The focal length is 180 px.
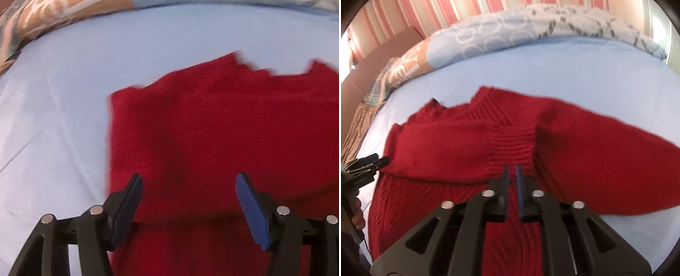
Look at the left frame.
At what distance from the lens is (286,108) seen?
0.17m

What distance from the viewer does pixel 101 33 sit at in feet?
1.20

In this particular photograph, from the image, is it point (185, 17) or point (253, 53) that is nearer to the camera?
point (253, 53)

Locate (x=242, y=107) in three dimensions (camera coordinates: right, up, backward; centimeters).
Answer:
(7.7, 3.2, -17.9)

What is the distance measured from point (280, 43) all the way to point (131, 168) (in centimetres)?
31.4

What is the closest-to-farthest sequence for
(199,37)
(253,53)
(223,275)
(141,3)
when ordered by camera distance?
(223,275)
(253,53)
(199,37)
(141,3)

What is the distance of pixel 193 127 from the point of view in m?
0.17

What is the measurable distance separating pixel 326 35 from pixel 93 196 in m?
0.54

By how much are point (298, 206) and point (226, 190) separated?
0.226 feet

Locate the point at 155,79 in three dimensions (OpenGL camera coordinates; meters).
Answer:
(-0.020, 0.081, -0.242)

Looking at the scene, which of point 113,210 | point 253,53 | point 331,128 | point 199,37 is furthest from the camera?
point 199,37

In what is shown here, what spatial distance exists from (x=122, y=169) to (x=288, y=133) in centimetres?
16.3

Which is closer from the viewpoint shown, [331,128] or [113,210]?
[113,210]

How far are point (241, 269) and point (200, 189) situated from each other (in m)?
0.08

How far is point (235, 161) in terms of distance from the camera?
0.498 feet

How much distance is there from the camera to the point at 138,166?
0.15 metres

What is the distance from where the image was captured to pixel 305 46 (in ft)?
0.77

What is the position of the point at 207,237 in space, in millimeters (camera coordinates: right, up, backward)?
(28, -80, -126)

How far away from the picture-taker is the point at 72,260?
134 millimetres

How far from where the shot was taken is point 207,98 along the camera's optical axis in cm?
19.3

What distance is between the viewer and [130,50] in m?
0.30

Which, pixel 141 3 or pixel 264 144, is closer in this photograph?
pixel 264 144

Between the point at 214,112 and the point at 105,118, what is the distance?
13.3cm
